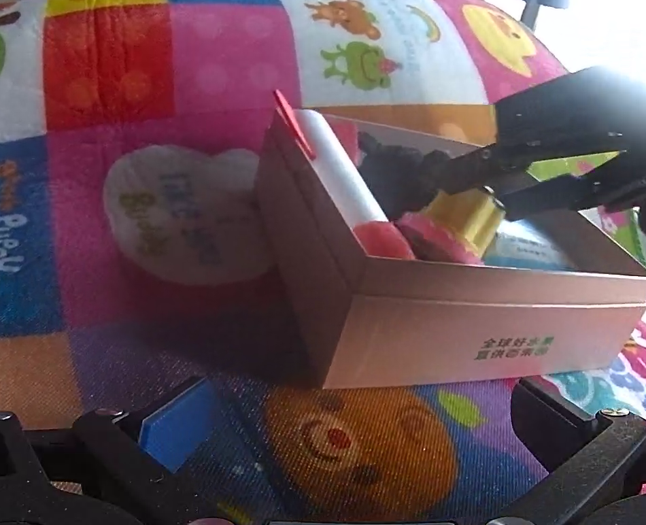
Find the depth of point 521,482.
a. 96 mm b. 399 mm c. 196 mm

c.

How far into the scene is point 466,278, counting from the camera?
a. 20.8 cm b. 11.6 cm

a.

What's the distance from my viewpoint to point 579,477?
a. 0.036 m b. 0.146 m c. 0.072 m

c.

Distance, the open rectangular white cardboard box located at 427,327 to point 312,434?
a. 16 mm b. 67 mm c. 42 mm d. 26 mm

b.

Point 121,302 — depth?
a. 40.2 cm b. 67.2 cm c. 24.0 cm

c.

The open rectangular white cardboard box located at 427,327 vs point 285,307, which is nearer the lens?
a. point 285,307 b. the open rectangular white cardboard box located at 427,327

b.

